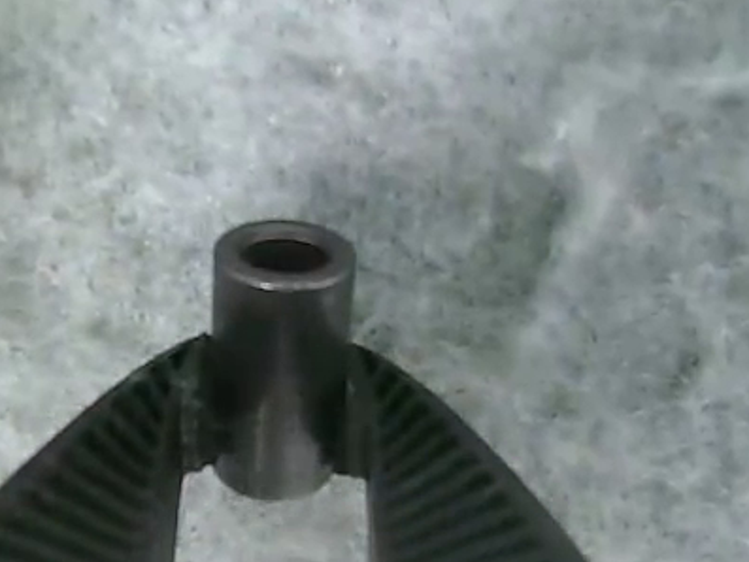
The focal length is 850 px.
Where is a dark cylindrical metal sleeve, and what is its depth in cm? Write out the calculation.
Pixel: (283, 272)
Edges: (271, 499), (287, 220)
Size in the image = √((287 - 271)² + (499 - 220)²) = 279 px
True size ≈ 3.9 cm
Depth = focal length · true size / size in the image = 850 · 3.9 / 279 = 11.9 cm
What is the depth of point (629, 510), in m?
0.146
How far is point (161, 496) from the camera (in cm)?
10.0
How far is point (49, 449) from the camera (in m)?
0.101
